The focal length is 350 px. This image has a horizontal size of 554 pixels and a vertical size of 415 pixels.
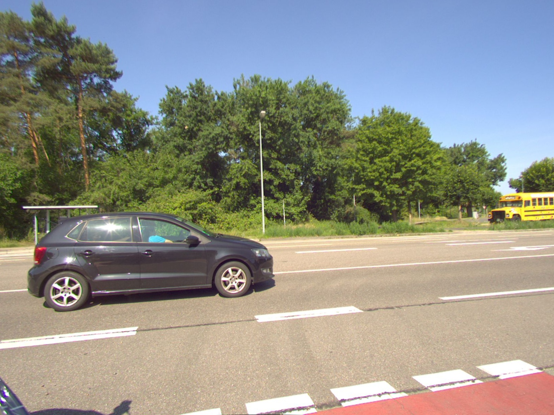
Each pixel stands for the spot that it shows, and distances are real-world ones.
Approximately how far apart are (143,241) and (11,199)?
93.9 ft

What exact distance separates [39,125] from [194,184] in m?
12.4

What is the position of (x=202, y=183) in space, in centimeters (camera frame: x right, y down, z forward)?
(-679, -210, 3105)

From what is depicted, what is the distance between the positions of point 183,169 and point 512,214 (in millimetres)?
28272

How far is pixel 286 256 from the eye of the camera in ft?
34.5

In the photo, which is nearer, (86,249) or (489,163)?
(86,249)

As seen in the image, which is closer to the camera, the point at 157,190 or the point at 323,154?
the point at 157,190

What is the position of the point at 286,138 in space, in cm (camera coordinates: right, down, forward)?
(81, -595, 3073)

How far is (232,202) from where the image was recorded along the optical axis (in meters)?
31.4

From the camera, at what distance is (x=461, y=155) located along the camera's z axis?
72178 mm

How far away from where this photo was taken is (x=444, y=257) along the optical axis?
9.68 meters

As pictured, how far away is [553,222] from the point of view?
28.2 meters

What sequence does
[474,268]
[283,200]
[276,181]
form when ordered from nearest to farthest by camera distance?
[474,268] < [276,181] < [283,200]

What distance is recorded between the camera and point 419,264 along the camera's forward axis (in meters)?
8.47

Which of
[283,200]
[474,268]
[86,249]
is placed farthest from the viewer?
[283,200]

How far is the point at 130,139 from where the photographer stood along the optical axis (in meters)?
40.7

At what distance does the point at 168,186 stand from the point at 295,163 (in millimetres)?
12304

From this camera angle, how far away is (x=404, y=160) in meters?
25.9

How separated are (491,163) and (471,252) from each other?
75.8 m

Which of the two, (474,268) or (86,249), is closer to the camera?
(86,249)

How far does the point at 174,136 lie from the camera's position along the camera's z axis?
1296 inches

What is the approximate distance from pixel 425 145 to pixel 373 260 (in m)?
20.2

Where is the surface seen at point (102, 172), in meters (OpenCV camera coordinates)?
(-13.94, -2.69, 26.99)
